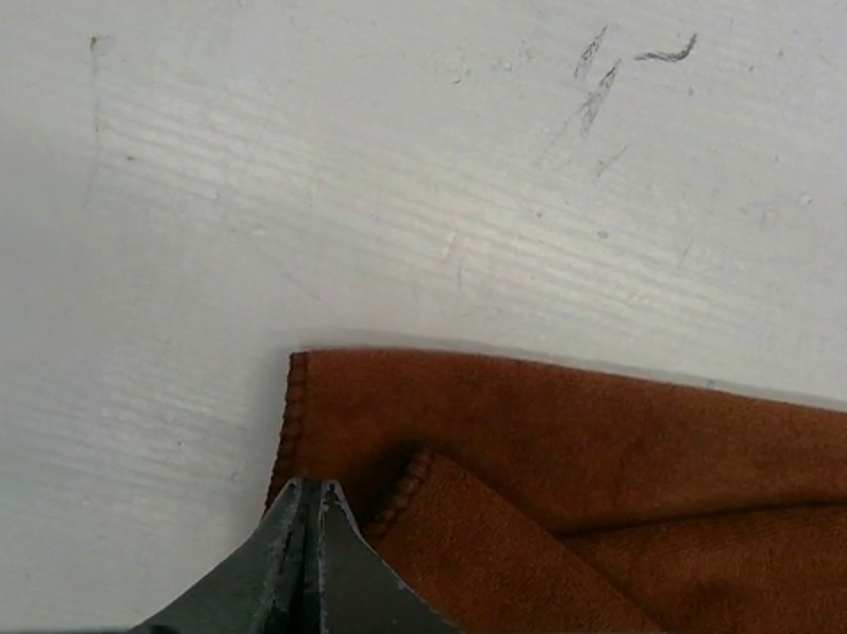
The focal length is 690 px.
> you're the gripper. is the rust-brown towel at (544, 498) less than 2.1 inches from your fingertips? True or false?
false
